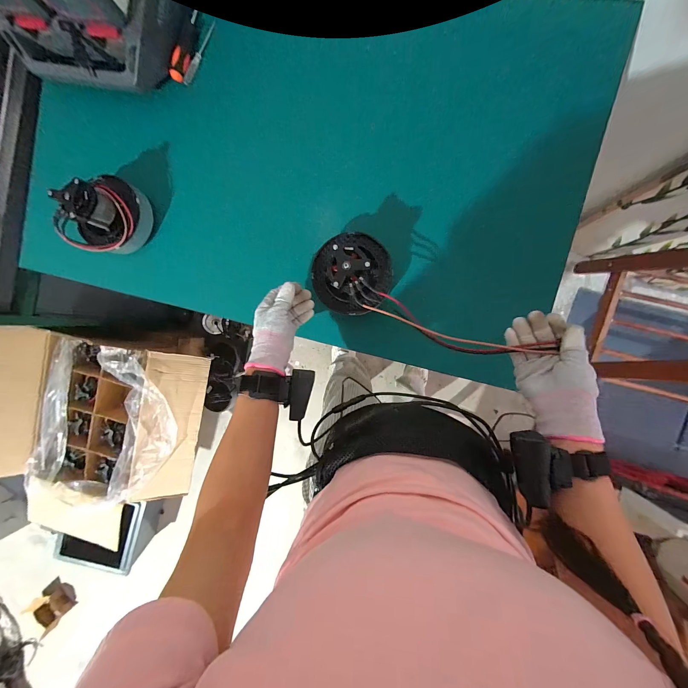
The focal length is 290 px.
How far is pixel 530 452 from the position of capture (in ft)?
0.961

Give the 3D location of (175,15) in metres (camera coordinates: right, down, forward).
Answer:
(-0.286, -0.558, 0.497)

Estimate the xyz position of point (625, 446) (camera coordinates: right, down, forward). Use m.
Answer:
(1.189, 0.432, 1.237)

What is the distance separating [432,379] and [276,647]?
1140 mm

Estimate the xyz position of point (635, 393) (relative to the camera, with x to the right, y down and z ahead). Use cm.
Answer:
(116.3, 19.8, 116.5)

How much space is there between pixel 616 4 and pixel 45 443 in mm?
1676

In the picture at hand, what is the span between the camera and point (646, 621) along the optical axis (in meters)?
0.161

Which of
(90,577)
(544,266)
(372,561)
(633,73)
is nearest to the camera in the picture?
(372,561)

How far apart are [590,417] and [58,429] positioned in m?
1.427

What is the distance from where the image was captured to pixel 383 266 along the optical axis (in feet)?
1.503

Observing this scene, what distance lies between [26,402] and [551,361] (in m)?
1.774

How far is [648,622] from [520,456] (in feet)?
0.473

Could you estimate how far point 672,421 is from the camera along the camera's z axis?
113.8 cm

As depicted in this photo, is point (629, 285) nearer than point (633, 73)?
No

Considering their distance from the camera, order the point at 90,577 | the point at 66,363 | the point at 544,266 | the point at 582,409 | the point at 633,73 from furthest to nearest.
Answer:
the point at 90,577
the point at 66,363
the point at 633,73
the point at 544,266
the point at 582,409

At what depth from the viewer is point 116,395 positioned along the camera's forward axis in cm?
101.6

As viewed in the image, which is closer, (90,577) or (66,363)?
(66,363)

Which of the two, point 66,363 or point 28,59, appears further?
point 66,363

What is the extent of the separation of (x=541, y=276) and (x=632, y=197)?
63.3cm

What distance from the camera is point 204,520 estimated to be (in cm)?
28.4

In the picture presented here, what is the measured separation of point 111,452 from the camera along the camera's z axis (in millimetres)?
1032

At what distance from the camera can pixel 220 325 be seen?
1238 millimetres

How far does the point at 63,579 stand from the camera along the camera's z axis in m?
1.460
